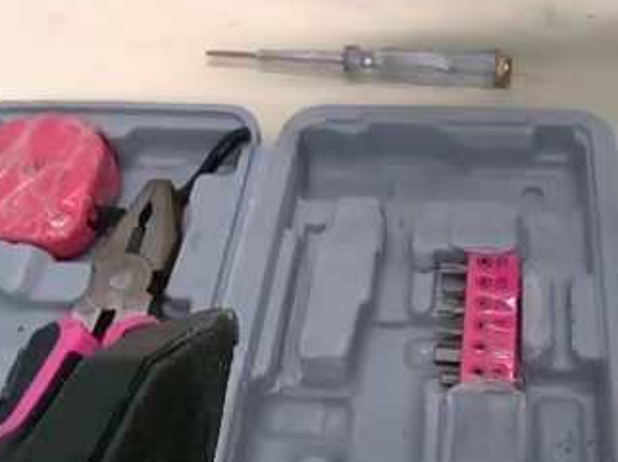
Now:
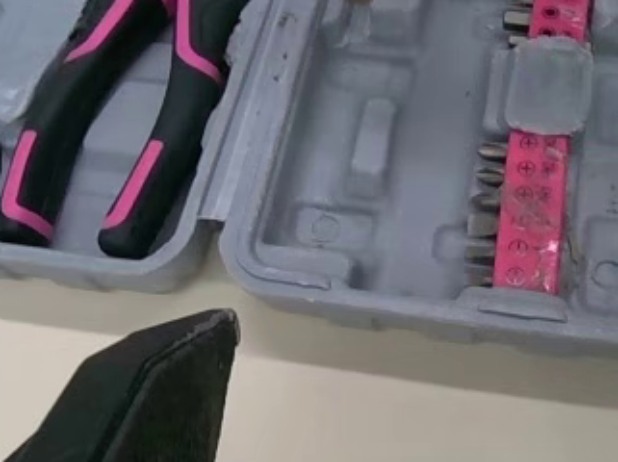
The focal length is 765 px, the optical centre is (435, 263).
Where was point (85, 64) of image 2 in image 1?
[7, 443]
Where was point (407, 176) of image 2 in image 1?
out of view
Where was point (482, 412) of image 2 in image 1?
out of view
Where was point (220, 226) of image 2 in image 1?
out of view
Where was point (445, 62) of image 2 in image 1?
[380, 403]
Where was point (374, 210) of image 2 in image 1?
out of view
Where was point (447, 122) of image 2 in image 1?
out of view
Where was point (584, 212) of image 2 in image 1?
out of view
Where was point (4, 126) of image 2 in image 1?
out of view
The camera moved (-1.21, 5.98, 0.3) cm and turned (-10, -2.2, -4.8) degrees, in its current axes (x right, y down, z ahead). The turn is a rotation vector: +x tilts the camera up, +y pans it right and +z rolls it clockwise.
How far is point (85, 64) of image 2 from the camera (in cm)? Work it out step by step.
In image 1: (7, 443)
Lens distortion: small
Corrected for the turn = (7, 443) rotated by (10, 2.2, 4.8) degrees = (46, 271)
Shift in y = 271 - 64 = 207 px
Pixels from centre = 271 - 263 = 8 px
Depth = (focal length · move down - pixels from centre · move ahead) / shift = (765 · 5.98 - 8 · 0.3) / 207 = (4574.7 - 2.4) / 207 = 4572.3 / 207 = 22.1 cm
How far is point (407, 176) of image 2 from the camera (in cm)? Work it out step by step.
In image 1: out of view, so can't triangulate
Estimated depth ≈ 21.1 cm
